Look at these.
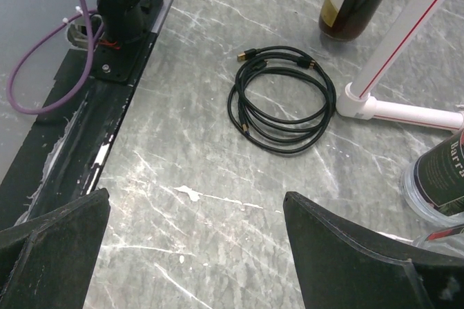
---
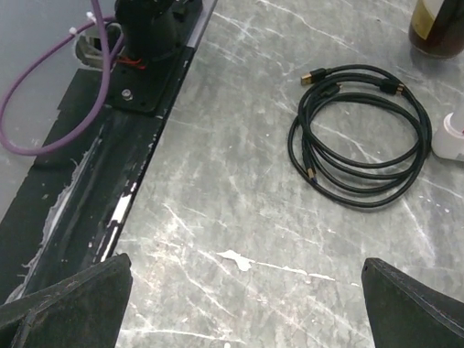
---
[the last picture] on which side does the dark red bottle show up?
right

